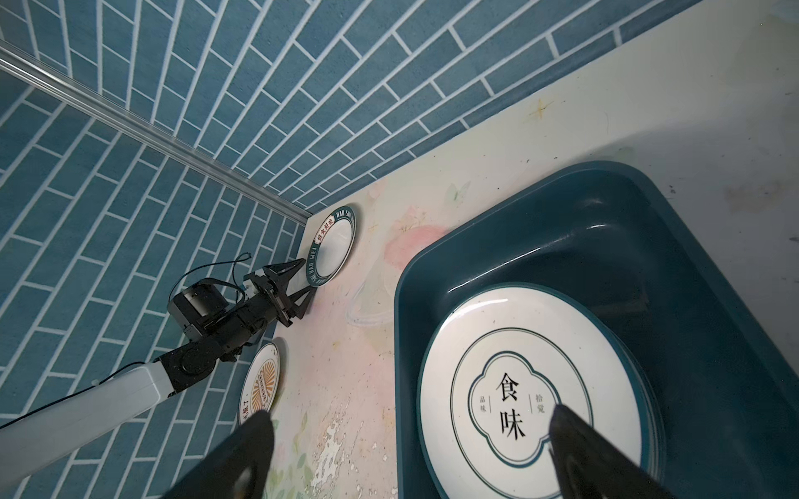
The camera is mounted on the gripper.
Query: from the fingertips, is the teal plastic bin at (692, 302) under 29cm away
Yes or no?
Result: Yes.
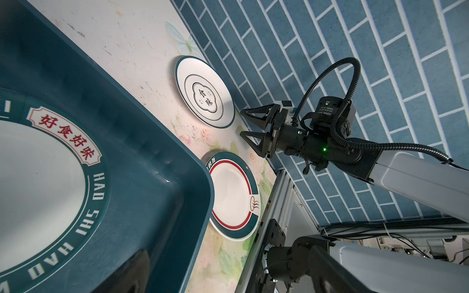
Query: from the fingertips, is the teal-lettered plate at (38, 177) under 37cm away
Yes or no?
Result: Yes.
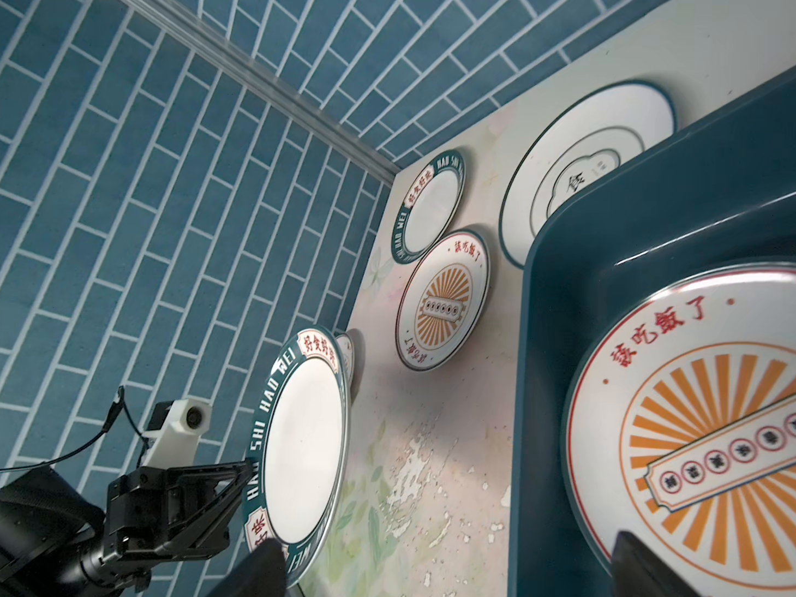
Query: from the fingertips, is the sunburst plate at (748, 453) under 9cm away
Yes or no?
Result: No.
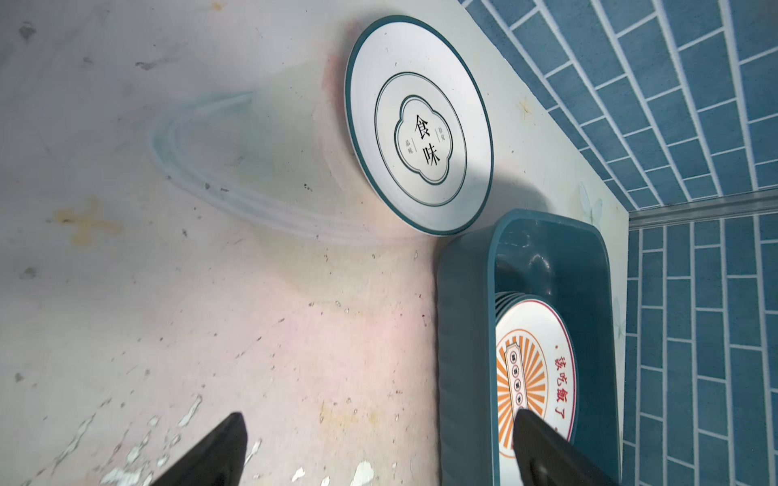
Query: from the fingertips, is the cloud-outline plate at (420, 126) under 12cm away
Yes or no?
Result: No.
